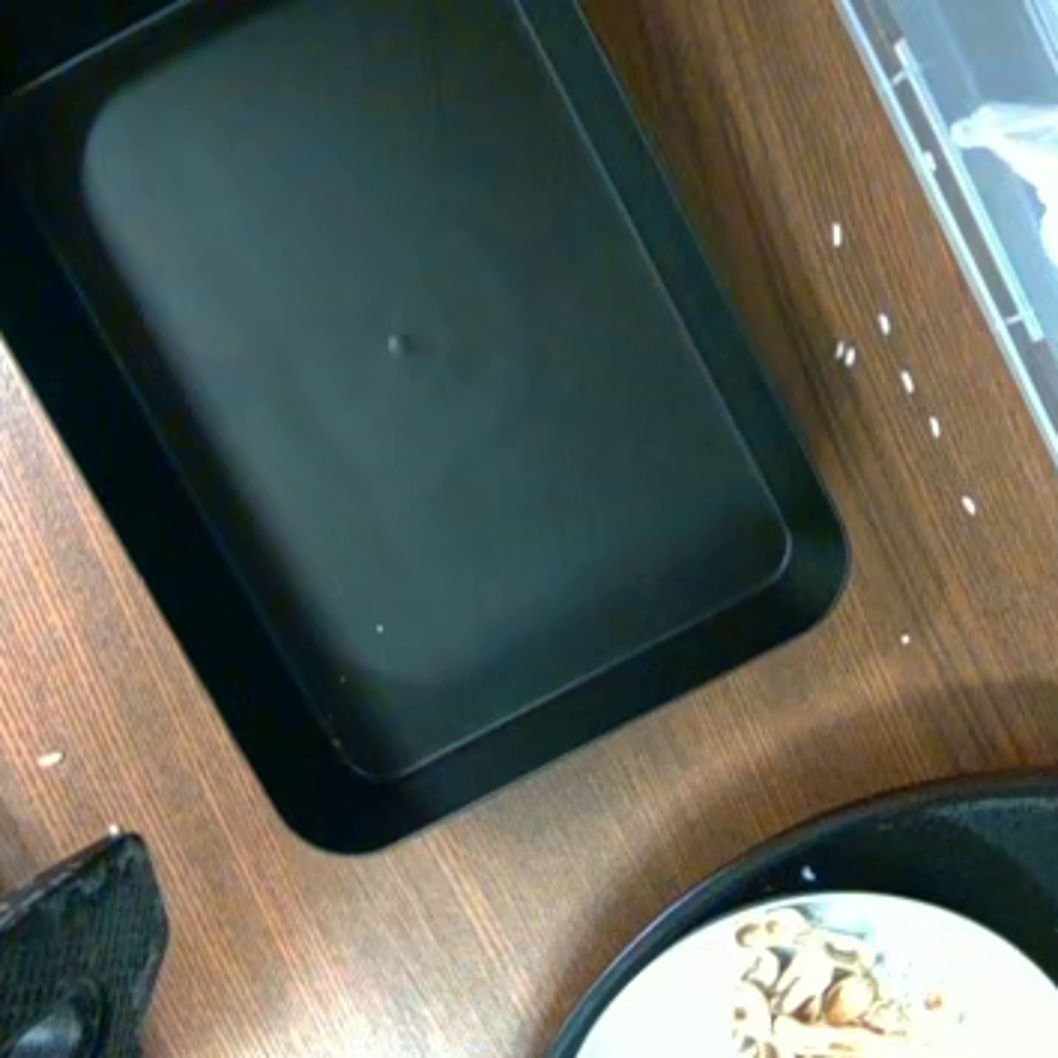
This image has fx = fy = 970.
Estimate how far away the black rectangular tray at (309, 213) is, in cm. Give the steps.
Physical span: about 19.5 cm
Opposite edges: (78, 461), (656, 167)
Span in the image = sqrt((656 - 78)^2 + (461 - 167)^2) = 648 px
Distance from the camera = focal length * physical span / span in the image = 970 * 19.5 / 648 = 29.2 cm
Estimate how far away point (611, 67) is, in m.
0.285
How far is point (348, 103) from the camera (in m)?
0.305
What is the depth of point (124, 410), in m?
0.307
